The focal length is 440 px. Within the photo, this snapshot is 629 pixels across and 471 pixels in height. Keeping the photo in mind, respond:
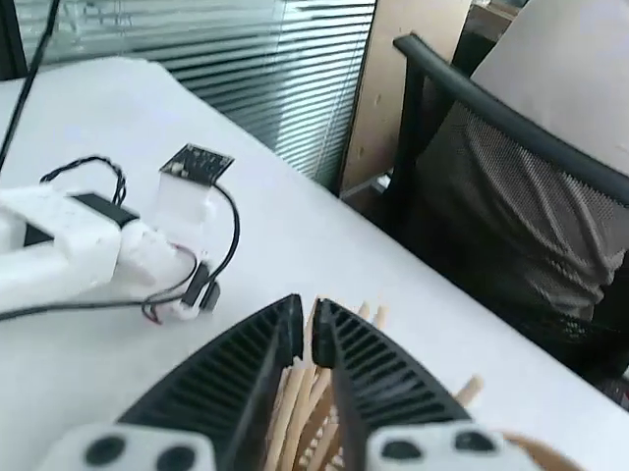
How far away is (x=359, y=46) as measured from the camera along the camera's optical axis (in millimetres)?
1070

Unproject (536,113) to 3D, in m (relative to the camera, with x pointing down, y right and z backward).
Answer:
(-0.164, 0.282, -0.595)

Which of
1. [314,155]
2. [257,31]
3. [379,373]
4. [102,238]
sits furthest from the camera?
[314,155]

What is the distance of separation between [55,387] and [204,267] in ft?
0.437

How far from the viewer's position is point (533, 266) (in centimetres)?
61.0

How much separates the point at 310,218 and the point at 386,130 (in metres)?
0.795

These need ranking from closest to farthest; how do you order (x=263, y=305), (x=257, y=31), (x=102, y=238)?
(x=102, y=238) → (x=263, y=305) → (x=257, y=31)

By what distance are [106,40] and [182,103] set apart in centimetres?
18.3

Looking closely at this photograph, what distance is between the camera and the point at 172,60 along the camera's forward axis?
0.760 m

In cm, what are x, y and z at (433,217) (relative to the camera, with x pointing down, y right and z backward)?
(-3.0, 17.3, -70.6)

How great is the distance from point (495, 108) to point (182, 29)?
0.554 meters

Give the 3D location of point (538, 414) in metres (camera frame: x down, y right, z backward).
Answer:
(0.157, 0.186, -0.389)

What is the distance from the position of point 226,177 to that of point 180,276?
0.247 metres

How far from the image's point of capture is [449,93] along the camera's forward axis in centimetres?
47.0

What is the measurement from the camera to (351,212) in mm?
523

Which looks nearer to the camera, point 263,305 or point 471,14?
point 263,305

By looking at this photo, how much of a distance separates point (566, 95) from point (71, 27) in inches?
26.33

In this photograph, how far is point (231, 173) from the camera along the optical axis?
52.0cm

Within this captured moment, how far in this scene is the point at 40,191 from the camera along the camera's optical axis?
0.213 metres

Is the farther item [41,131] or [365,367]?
[41,131]

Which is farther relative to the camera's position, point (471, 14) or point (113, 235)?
point (471, 14)

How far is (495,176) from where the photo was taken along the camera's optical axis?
0.589 metres

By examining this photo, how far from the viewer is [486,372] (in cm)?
40.7
